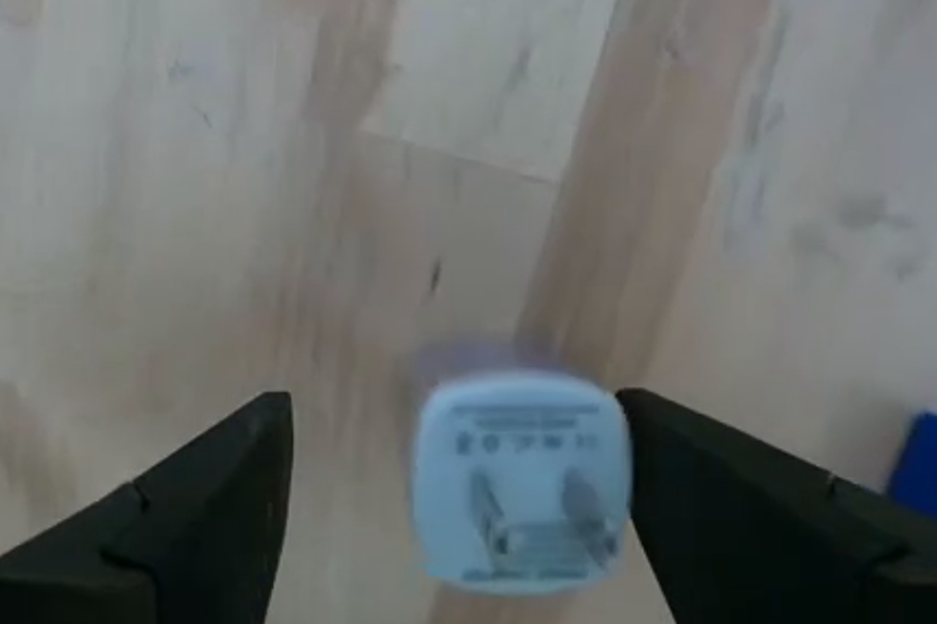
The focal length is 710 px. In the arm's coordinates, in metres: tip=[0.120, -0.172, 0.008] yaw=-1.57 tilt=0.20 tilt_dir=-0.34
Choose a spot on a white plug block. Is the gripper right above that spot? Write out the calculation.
White plug block: at (522, 447)
Going straight down, the gripper lands at: (450, 413)
Offset right in the image ≈ 0.006 m
Offset up in the image ≈ 0.002 m
Image right, in the arm's axes = (cos(yaw), sin(yaw)) = (cos(-1.57), sin(-1.57)) = (0.001, -1.000)
Image up, in the arm's axes = (-sin(yaw), cos(yaw)) = (1.000, 0.001)
Move = offset right × image right + offset up × image up = 0.006 × (0.001, -1.000) + 0.002 × (1.000, 0.001) = (0.002, -0.006) m
New position = tip + move = (0.120, -0.172) + (0.002, -0.006) = (0.122, -0.178) m
Length of the move = √(0.002² + (-0.006)²) = 0.006 m
Lined up (within 0.02 m)? 0.006 < 0.02, so yes
